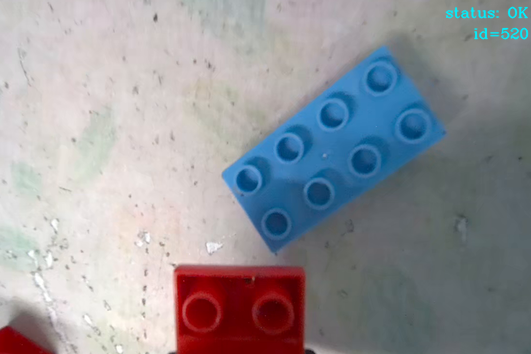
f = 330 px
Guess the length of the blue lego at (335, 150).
63 mm
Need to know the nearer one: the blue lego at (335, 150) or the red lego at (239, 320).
the red lego
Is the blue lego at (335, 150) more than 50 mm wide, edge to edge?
no
